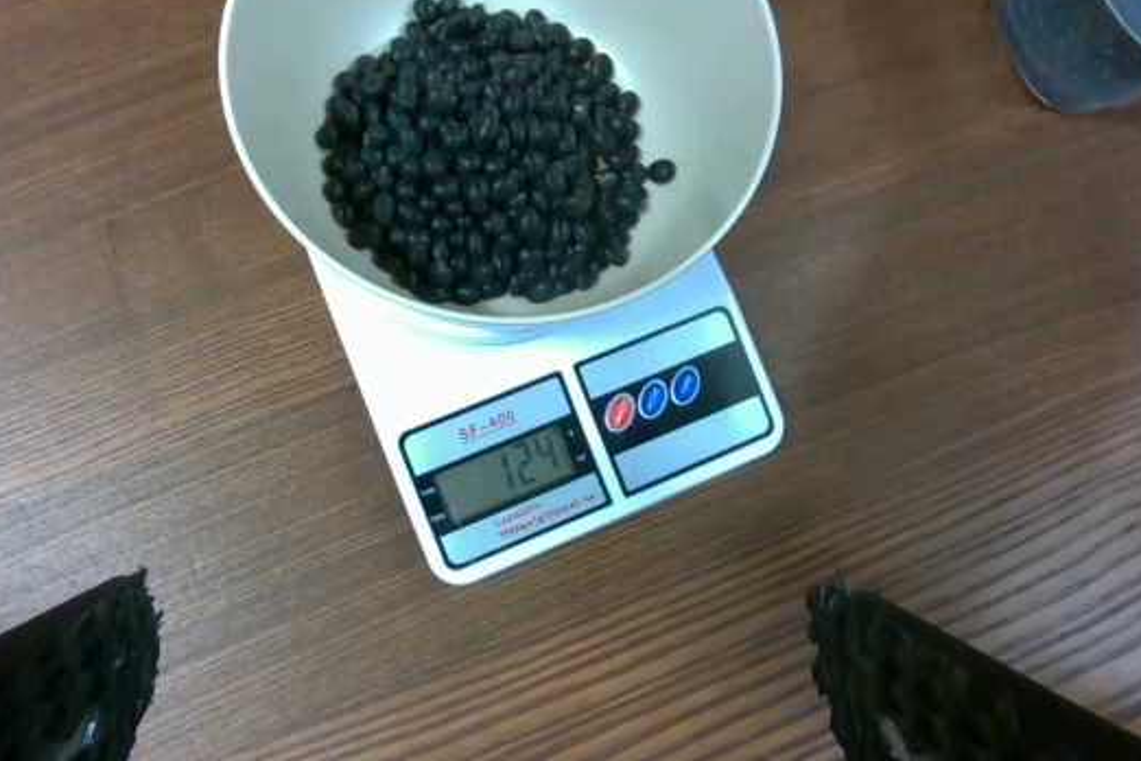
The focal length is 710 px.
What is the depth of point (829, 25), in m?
0.339
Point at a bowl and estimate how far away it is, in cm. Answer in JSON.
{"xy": [683, 27], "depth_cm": 25.0}
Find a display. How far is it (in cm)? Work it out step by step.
Location: (516, 469)
Edges: (445, 500), (567, 448)
Apparent span = sqrt((567 - 445)^2 + (500 - 448)^2) = 133 px
Physical span ≈ 5.1 cm
Distance from the camera = focal length * physical span / apparent span = 710 * 5.1 / 133 = 27.2 cm
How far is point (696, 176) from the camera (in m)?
0.248
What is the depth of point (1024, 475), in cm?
30.4
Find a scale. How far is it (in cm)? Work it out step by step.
Location: (560, 423)
Edges: (377, 426), (728, 286)
Apparent span = sqrt((728 - 377)^2 + (426 - 286)^2) = 378 px
Physical span ≈ 15.0 cm
Distance from the camera = focal length * physical span / apparent span = 710 * 15.0 / 378 = 28.2 cm
